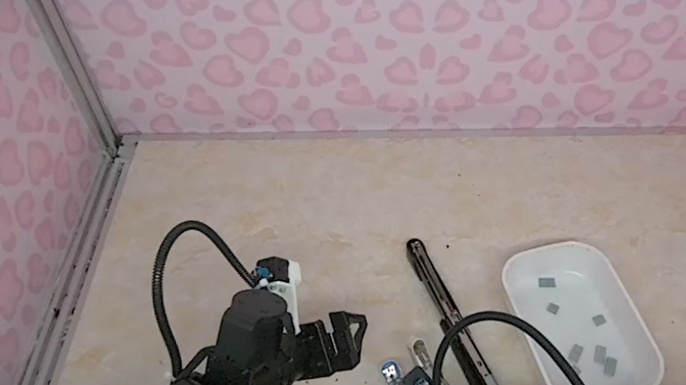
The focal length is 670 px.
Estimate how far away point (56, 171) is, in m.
1.105
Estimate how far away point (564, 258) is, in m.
0.990
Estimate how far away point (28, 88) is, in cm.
102.8
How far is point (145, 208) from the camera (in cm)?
114.0
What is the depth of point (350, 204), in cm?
113.6
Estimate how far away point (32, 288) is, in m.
1.037
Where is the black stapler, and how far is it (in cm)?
(416, 252), 103.9 cm
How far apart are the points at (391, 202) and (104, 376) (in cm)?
51.3
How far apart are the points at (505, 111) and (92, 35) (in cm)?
72.6
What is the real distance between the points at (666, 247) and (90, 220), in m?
0.977
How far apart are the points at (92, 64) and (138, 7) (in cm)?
16.1
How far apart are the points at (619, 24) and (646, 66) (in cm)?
11.0
